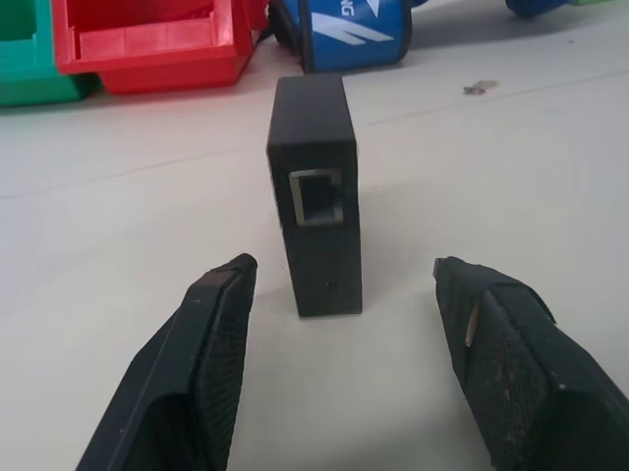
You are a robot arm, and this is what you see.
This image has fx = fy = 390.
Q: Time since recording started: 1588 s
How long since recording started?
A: 1588 s
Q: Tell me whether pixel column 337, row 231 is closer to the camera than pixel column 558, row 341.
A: no
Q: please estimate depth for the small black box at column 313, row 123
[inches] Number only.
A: 3
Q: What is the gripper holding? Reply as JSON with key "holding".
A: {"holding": null}
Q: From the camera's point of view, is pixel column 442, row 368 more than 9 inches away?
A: no
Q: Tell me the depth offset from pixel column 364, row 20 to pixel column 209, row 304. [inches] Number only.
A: -7
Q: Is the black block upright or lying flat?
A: The black block is standing upright.
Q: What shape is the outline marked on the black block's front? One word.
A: Square
